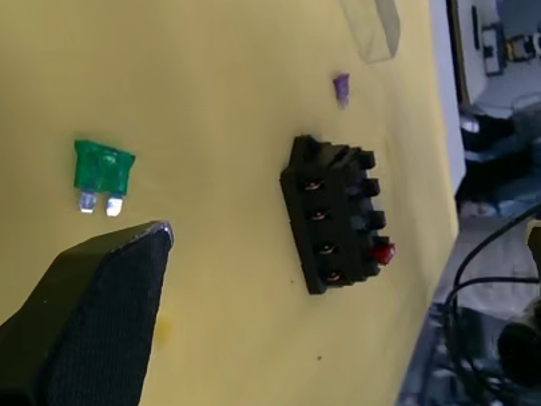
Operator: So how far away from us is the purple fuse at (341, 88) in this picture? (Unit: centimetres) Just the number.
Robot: 30.8
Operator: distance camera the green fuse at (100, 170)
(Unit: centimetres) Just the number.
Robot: 14.6
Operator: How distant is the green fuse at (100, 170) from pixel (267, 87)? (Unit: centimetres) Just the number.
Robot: 11.3
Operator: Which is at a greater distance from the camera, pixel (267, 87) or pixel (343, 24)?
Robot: pixel (343, 24)
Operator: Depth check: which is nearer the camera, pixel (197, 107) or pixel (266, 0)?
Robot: pixel (197, 107)
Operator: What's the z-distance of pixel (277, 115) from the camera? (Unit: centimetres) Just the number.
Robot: 24.6
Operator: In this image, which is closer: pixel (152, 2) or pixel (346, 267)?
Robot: pixel (152, 2)
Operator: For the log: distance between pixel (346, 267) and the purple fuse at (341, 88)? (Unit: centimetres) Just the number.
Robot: 11.3
